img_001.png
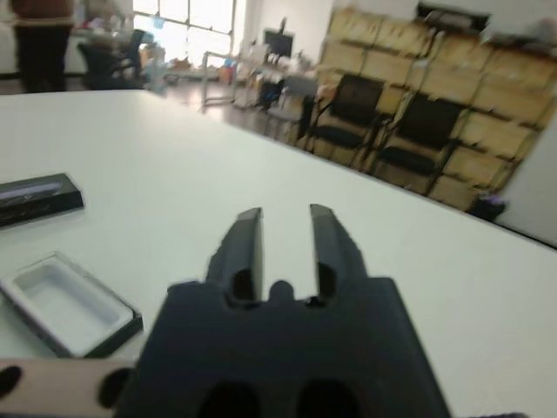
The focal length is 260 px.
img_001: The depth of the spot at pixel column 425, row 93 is 2.45 m.
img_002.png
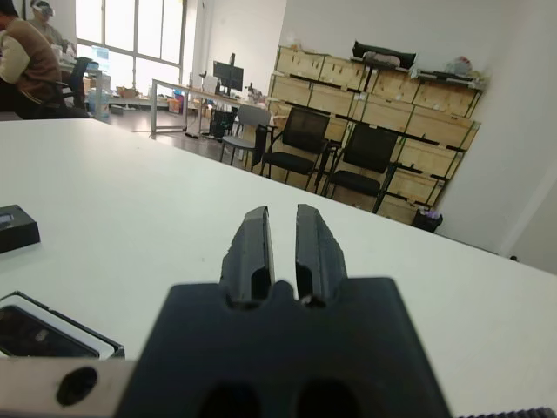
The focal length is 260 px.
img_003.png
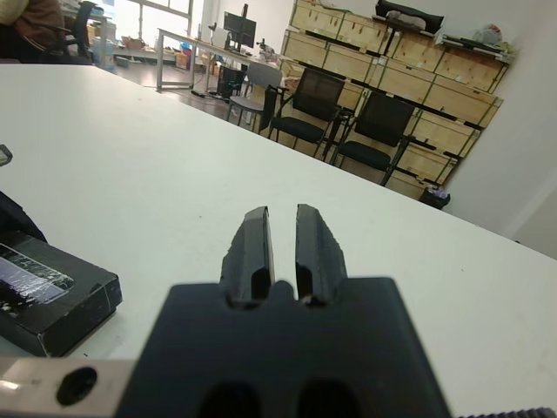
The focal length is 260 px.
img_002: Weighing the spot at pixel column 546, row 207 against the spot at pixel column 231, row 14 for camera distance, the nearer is the spot at pixel column 546, row 207.
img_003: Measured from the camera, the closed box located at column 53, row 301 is 0.15 m away.
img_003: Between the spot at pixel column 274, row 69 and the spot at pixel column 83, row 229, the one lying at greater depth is the spot at pixel column 274, row 69.
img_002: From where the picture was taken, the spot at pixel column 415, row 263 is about 0.45 m away.
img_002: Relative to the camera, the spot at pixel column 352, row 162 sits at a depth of 2.69 m.
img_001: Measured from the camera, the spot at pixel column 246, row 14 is 3.97 m away.
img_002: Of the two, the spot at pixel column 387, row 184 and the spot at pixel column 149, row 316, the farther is the spot at pixel column 387, row 184.
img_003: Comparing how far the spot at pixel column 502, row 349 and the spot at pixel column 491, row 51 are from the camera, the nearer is the spot at pixel column 502, row 349.
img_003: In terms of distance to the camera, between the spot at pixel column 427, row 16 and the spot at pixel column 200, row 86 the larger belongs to the spot at pixel column 200, row 86.
